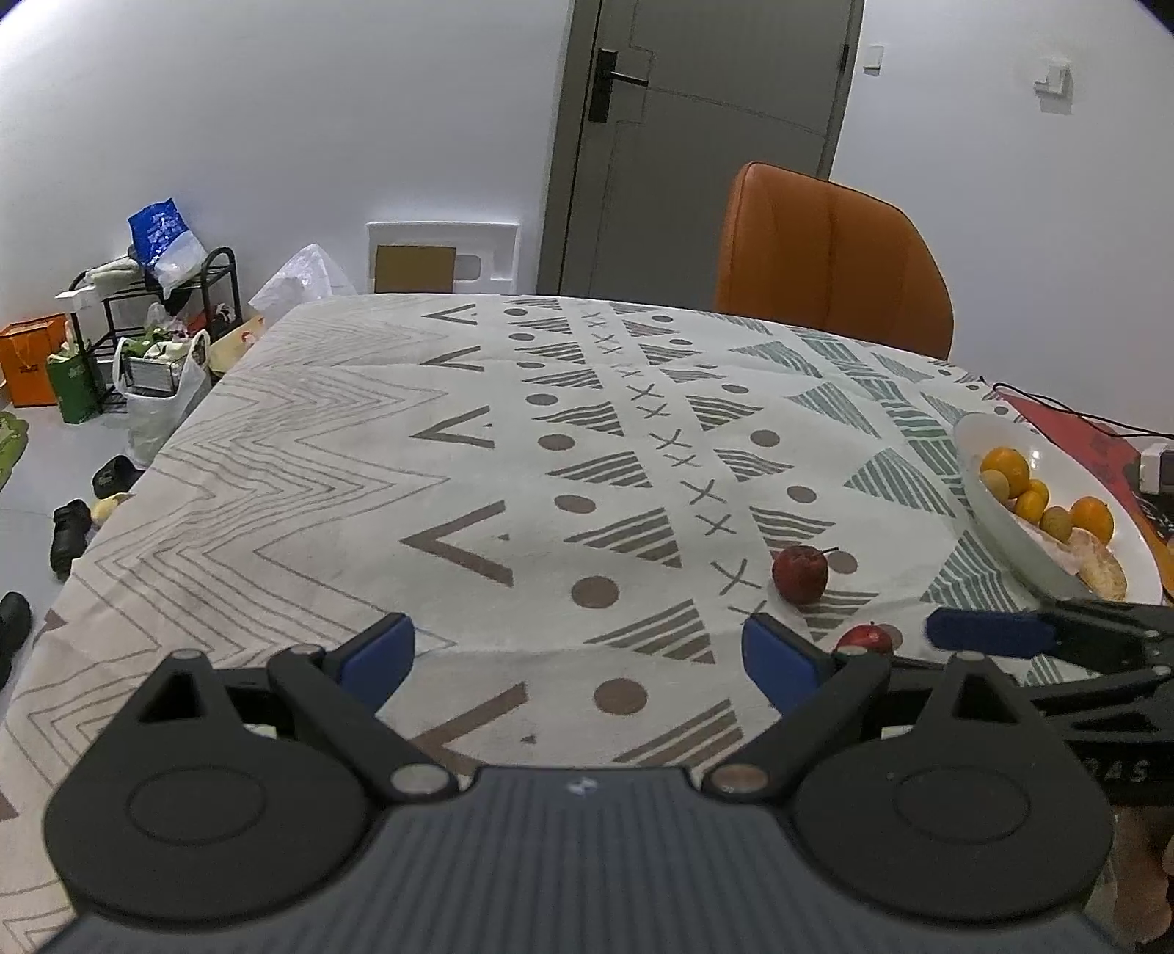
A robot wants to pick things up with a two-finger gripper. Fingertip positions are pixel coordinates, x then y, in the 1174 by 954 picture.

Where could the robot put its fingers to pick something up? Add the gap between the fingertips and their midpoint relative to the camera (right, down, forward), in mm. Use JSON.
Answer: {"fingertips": [[750, 554], [841, 608]], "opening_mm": 47, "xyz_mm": [93, 40, 220]}

